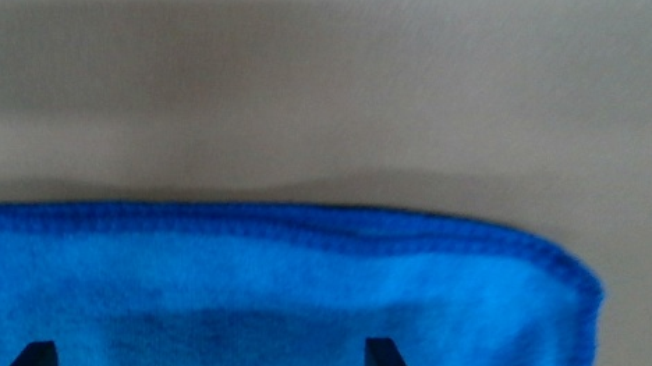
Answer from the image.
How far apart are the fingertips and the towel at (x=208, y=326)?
Around 0.3in to the towel at (x=208, y=326).
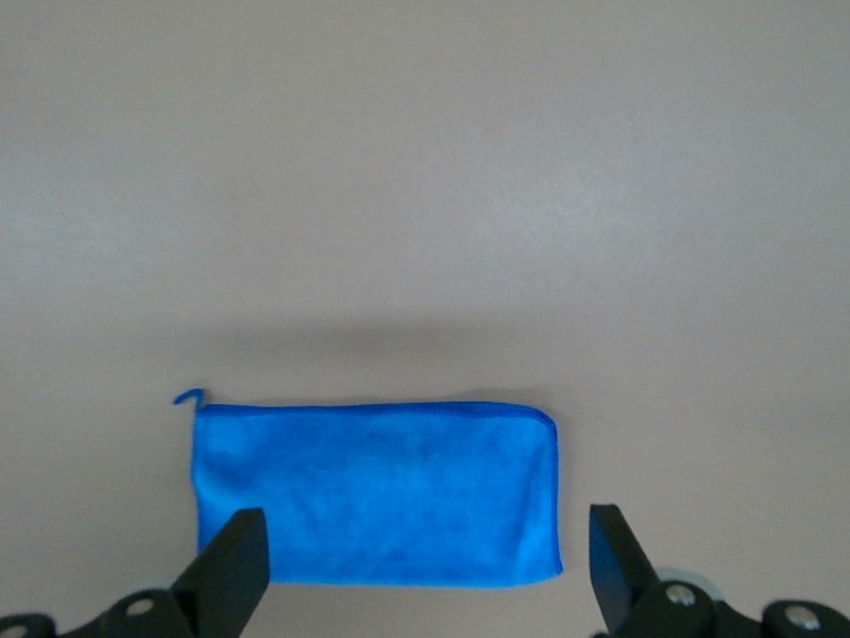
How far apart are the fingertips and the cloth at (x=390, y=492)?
Around 11.9in to the cloth at (x=390, y=492).
